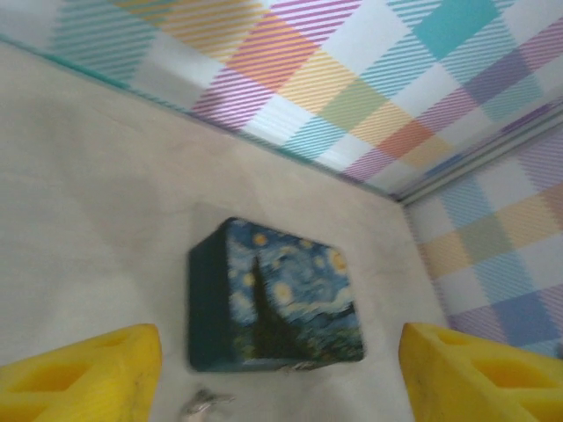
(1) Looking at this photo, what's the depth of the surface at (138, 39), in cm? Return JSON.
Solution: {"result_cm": 37.9}
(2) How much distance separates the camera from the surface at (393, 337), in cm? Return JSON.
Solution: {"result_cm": 55.0}
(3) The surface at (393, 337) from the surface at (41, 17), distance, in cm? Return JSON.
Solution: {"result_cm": 61.3}
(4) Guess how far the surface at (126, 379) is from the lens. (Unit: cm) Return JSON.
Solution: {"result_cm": 7.4}
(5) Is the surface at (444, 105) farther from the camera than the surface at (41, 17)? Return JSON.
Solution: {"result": true}
